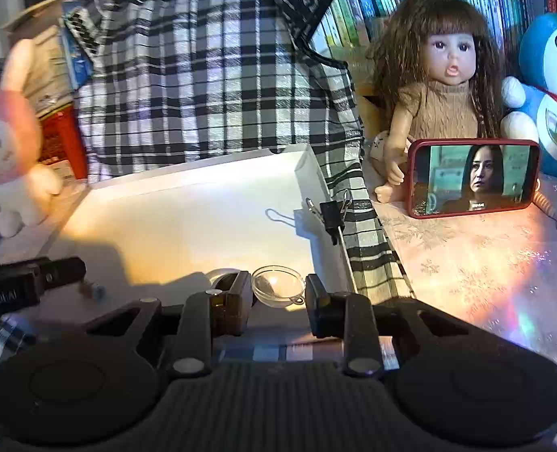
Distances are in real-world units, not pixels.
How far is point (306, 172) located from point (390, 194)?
9.5cm

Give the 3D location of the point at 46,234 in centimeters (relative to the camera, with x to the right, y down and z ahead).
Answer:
(-33.2, 1.8, 33.9)

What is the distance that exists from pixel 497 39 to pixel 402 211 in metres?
0.328

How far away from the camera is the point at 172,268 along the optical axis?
0.858 ft

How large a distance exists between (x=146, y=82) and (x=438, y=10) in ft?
1.166

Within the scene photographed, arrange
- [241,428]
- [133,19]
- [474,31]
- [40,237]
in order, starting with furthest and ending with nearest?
[40,237]
[133,19]
[474,31]
[241,428]

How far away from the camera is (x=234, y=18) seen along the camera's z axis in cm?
30.3

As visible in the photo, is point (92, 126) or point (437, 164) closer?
point (437, 164)

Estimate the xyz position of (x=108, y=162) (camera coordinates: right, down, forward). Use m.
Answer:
(-0.243, -0.087, 0.373)

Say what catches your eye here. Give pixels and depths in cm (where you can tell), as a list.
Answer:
- small clear glass dish [276,285]
- red-cased phone [474,177]: 25.2 cm
- black binder clip [333,212]: 24.3 cm
- doll [438,83]: 26.6 cm

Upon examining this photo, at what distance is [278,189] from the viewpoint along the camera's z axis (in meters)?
0.334

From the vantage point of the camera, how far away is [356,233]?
267mm

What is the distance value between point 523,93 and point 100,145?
569 millimetres

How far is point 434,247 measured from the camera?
0.802 ft

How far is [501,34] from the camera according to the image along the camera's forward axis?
0.290 meters

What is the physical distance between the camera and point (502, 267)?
0.208 meters

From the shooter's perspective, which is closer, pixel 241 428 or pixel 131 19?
pixel 241 428

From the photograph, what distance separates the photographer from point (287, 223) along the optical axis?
11.39 inches
